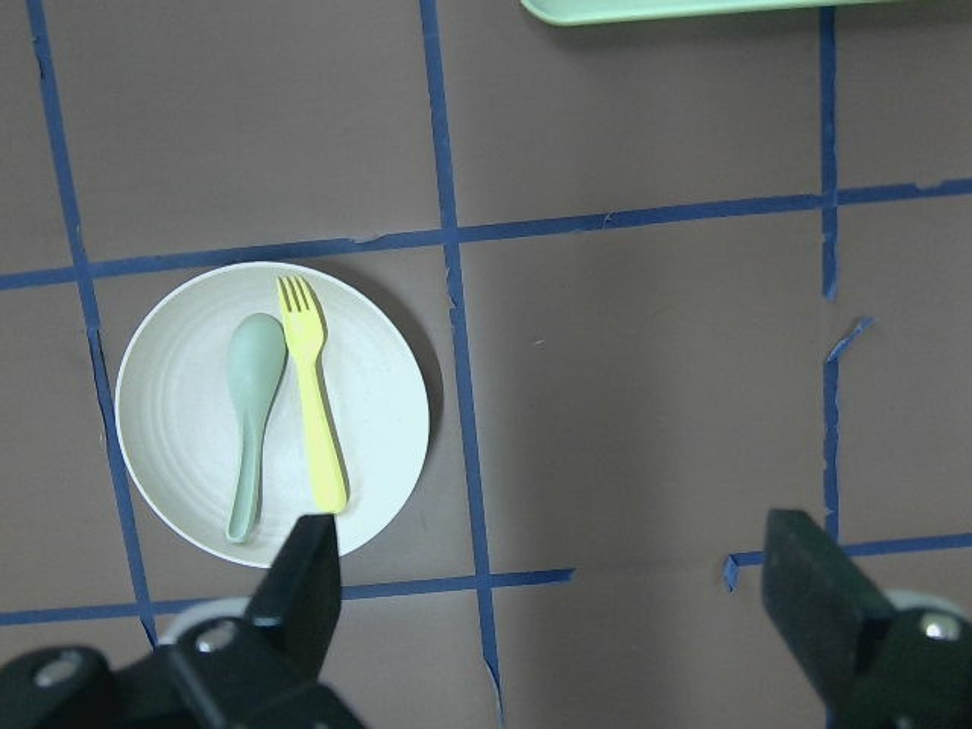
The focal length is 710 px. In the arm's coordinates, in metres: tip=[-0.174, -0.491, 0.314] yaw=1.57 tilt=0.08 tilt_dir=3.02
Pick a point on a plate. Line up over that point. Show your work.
Plate: at (173, 406)
Going straight down, the gripper lands at: (522, 360)
Error right in the picture ≈ -0.228 m
Error up in the picture ≈ -0.027 m
Picture right, in the arm's axes = (cos(yaw), sin(yaw)) = (cos(1.57), sin(1.57)) = (0.001, 1.000)
Picture up, in the arm's axes = (-sin(yaw), cos(yaw)) = (-1.000, 0.001)
Move = error right * picture right + error up * picture up = -0.228 * (0.001, 1.000) + (-0.027) * (-1.000, 0.001) = (0.027, -0.228) m
Target = tip + move = (-0.174, -0.491) + (0.027, -0.228) = (-0.147, -0.719) m
Distance to move = sqrt(0.027^2 + (-0.228)^2) = 0.230 m
Lined up before moving (within 0.02 m)? 0.230 >= 0.02, so no
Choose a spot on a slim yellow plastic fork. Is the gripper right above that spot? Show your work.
Slim yellow plastic fork: at (298, 304)
Going straight down, the gripper lands at: (522, 360)
Error right in the picture ≈ -0.141 m
Error up in the picture ≈ 0.039 m
Picture right, in the arm's axes = (cos(yaw), sin(yaw)) = (cos(1.57), sin(1.57)) = (0.001, 1.000)
Picture up, in the arm's axes = (-sin(yaw), cos(yaw)) = (-1.000, 0.001)
Move = error right * picture right + error up * picture up = -0.141 * (0.001, 1.000) + 0.039 * (-1.000, 0.001) = (-0.039, -0.141) m
Target = tip + move = (-0.174, -0.491) + (-0.039, -0.141) = (-0.213, -0.632) m
Distance to move = sqrt((-0.039)^2 + (-0.141)^2) = 0.146 m
Lined up (within 0.02 m)? 0.146 >= 0.02, so no
